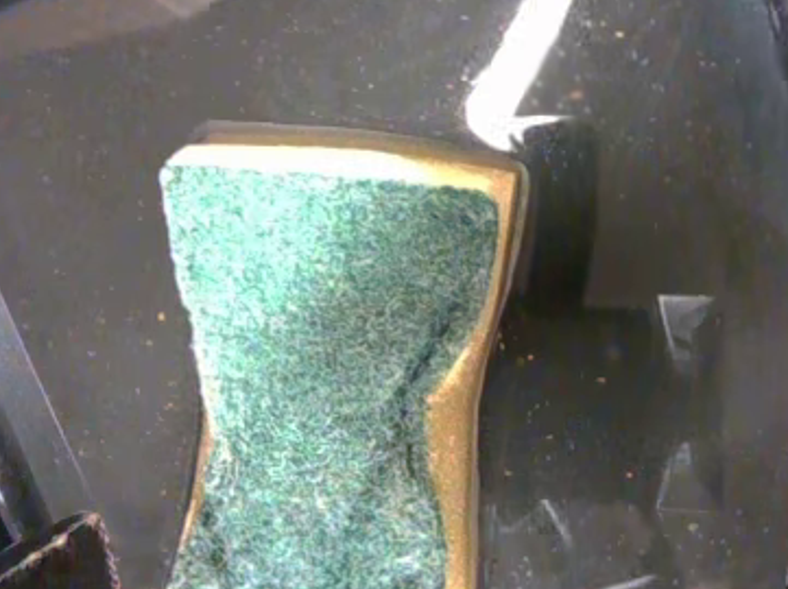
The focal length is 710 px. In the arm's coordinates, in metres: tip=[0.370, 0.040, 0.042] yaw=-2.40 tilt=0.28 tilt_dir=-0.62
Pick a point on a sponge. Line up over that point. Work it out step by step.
Sponge: at (337, 409)
Spot straight below the gripper: (456, 475)
Gap right in the image ≈ -0.020 m
Gap up in the image ≈ 0.013 m
Image right, in the arm's axes = (cos(yaw), sin(yaw)) = (cos(-2.40), sin(-2.40)) = (-0.737, -0.675)
Image up, in the arm's axes = (-sin(yaw), cos(yaw)) = (0.675, -0.737)
Move = gap right × image right + gap up × image up = -0.020 × (-0.737, -0.675) + 0.013 × (0.675, -0.737) = (0.024, 0.004) m
Goal = tip + move = (0.370, 0.040) + (0.024, 0.004) = (0.394, 0.044) m
Distance to move = √(0.024² + 0.004²) = 0.024 m
Lined up already (within 0.02 m)? 0.024 ≥ 0.02, so no
